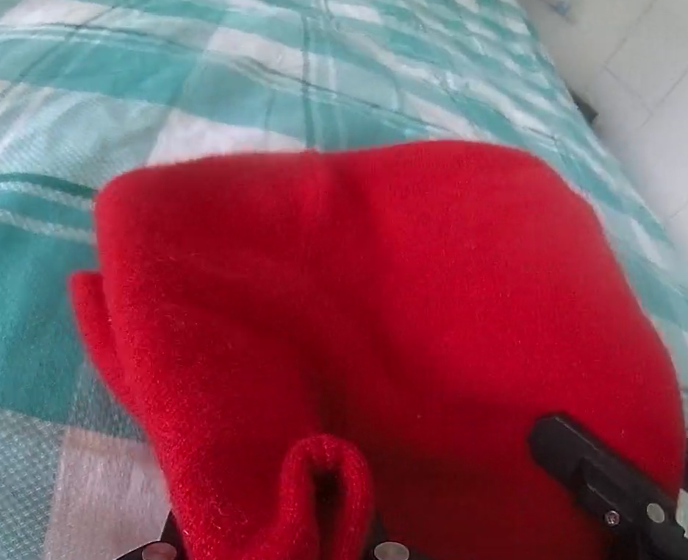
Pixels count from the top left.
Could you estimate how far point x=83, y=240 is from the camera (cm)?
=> 15.2 centimetres
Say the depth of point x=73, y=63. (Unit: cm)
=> 22.0 centimetres
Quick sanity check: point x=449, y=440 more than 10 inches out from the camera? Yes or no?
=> No
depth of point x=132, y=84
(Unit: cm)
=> 22.6 centimetres
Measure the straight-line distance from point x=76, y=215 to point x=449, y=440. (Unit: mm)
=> 165 millimetres
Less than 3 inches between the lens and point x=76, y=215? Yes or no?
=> No
